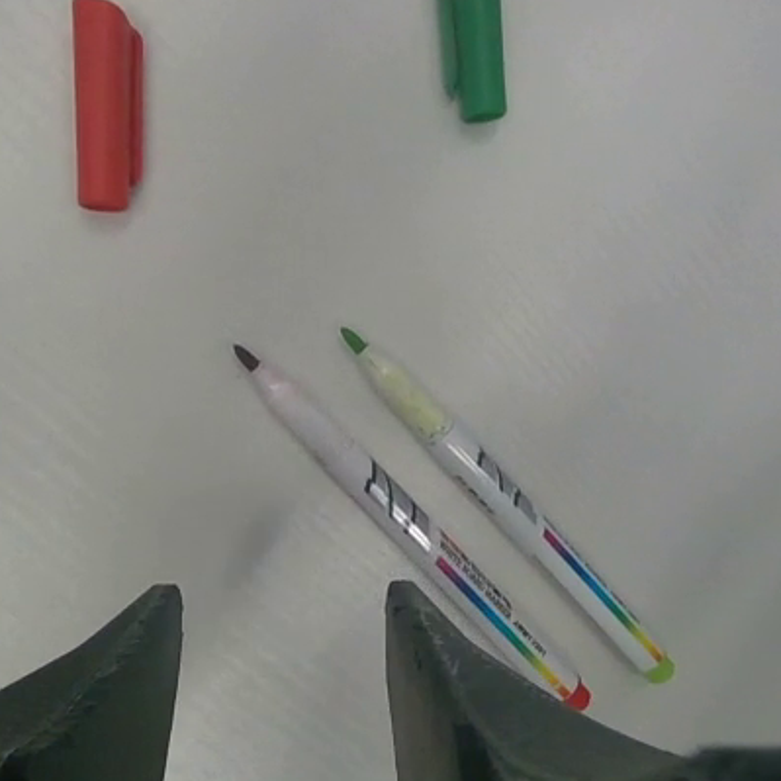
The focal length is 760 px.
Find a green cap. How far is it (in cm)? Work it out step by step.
Location: (474, 38)
Opposite edges: (442, 59), (501, 56)
Size in pixels = sqrt((501 - 442)**2 + (59 - 56)**2) = 59 px
Real size ~ 1.5 cm
Depth = focal length * real size / size in pixels = 760 * 1.5 / 59 = 19.3 cm
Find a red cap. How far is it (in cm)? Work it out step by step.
Location: (108, 47)
Opposite edges: (77, 103), (141, 103)
Size in pixels = 141 - 77 = 64 px
Real size ~ 1.4 cm
Depth = focal length * real size / size in pixels = 760 * 1.4 / 64 = 16.6 cm
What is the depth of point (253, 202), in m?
0.18
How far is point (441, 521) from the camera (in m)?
0.20
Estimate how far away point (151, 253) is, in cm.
17.3
